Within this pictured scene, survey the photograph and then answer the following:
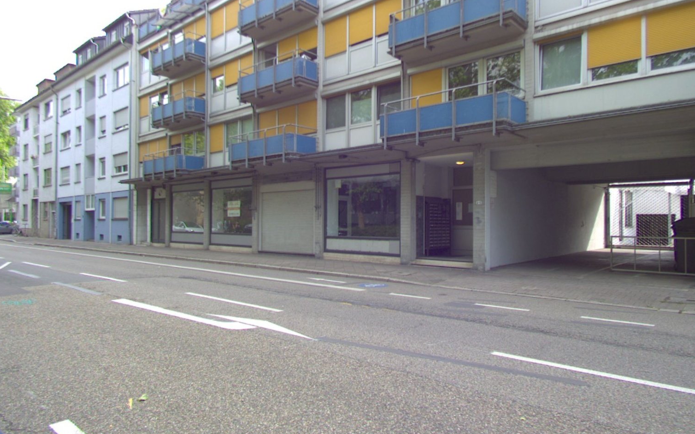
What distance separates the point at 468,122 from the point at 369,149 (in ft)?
12.1

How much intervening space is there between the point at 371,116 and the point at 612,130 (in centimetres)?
754

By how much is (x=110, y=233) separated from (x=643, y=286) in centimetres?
3036

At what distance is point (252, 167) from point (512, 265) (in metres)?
10.3

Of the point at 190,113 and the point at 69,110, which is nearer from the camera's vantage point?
the point at 190,113

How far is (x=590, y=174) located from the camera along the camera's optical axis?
1568 cm

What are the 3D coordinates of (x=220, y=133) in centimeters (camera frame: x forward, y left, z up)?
(2215, 603, 390)

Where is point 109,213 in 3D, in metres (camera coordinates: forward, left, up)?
(30.91, 15.74, 0.24)

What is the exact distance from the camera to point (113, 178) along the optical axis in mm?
30478

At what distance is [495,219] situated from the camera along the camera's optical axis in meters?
13.5

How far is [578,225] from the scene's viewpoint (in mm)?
19476

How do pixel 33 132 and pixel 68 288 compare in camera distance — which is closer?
pixel 68 288

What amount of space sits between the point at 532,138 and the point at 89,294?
35.9ft

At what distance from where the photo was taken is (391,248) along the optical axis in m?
15.1

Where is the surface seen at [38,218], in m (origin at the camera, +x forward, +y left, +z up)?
(42.24, 27.79, -0.12)

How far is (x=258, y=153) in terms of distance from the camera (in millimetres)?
17656

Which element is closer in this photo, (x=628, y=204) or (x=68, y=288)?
(x=68, y=288)

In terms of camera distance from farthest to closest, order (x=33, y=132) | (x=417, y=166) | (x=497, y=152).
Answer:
(x=33, y=132)
(x=417, y=166)
(x=497, y=152)

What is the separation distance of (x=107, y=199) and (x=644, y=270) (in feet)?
101

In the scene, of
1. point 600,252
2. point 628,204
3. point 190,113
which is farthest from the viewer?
point 628,204

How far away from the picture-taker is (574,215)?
19073mm

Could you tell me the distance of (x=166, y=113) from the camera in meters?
23.7

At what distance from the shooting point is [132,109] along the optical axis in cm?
2862
